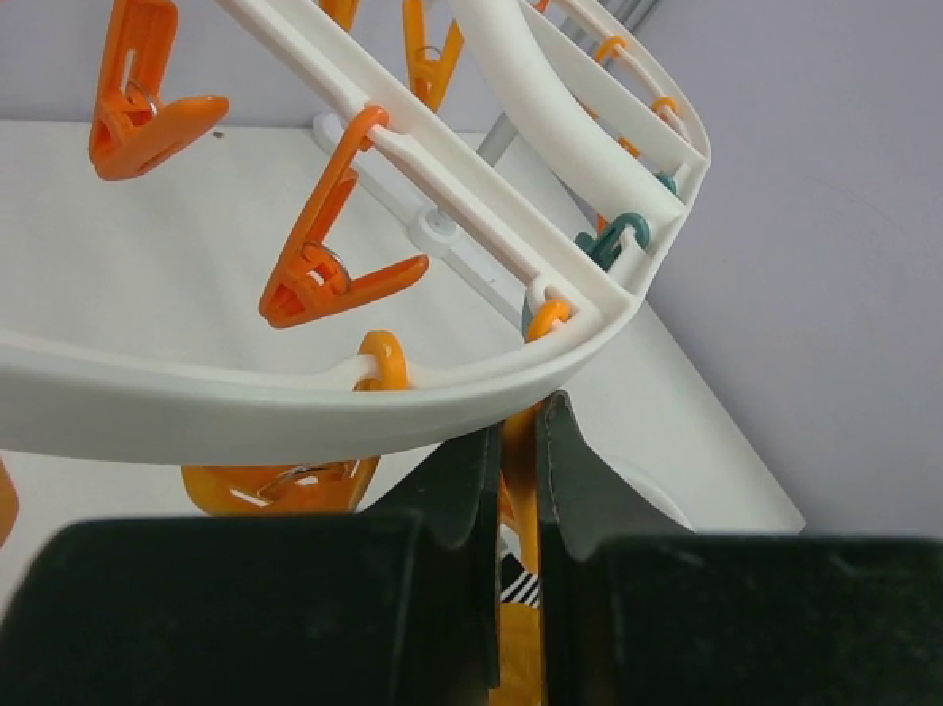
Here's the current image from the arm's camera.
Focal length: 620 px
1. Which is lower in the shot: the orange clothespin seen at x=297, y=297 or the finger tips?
The finger tips.
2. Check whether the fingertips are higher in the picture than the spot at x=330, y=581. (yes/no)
Yes.
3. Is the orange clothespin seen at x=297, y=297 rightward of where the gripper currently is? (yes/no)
No.
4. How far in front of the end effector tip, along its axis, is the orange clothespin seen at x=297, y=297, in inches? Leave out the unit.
1.5
